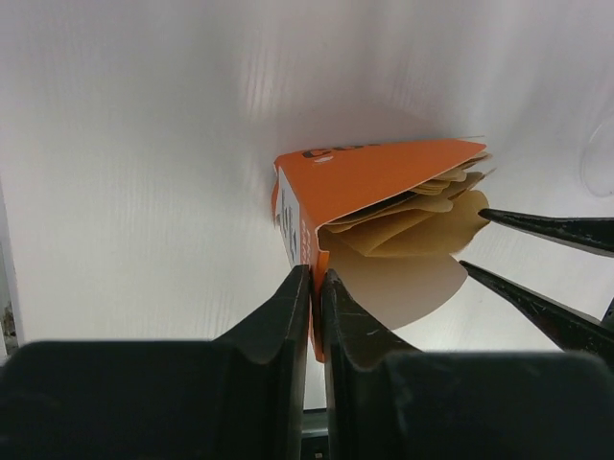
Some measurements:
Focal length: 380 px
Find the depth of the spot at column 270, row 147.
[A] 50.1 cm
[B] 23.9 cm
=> [B]
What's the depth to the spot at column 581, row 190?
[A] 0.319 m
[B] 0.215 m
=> [A]
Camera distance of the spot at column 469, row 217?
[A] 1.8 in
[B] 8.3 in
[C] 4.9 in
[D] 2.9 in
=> [B]
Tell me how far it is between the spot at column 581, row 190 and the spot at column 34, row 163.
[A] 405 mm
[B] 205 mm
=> [A]
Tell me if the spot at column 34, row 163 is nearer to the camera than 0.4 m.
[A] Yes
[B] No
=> [A]
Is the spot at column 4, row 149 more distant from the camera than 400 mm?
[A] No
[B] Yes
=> [A]
